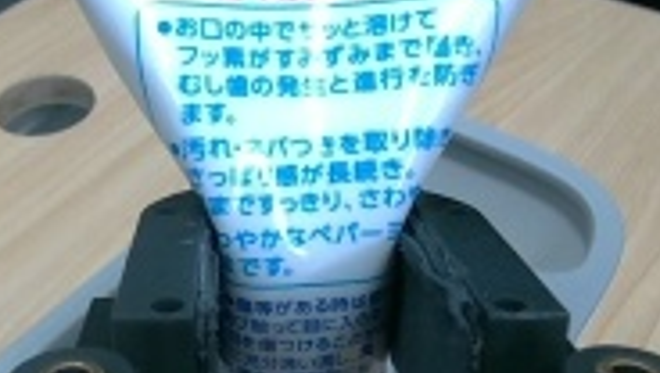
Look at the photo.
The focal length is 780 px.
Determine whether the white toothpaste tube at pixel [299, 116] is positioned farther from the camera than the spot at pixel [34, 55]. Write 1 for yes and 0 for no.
0
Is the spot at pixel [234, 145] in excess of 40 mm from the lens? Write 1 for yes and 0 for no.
1
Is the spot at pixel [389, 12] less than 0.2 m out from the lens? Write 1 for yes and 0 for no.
1
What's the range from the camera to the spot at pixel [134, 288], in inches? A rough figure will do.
3 in.
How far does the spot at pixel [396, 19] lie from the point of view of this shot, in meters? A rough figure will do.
0.10 m.
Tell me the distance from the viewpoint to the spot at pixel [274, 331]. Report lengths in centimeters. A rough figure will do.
10 cm.
